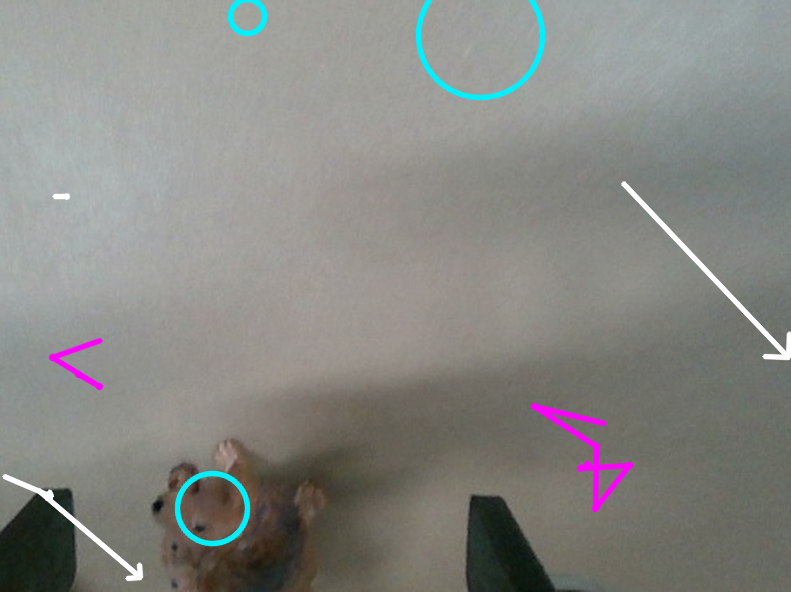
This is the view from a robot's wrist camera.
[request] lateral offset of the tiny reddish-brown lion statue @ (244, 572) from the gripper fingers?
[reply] 0.007 m left
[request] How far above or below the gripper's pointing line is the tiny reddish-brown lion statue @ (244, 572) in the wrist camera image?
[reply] 0.008 m down
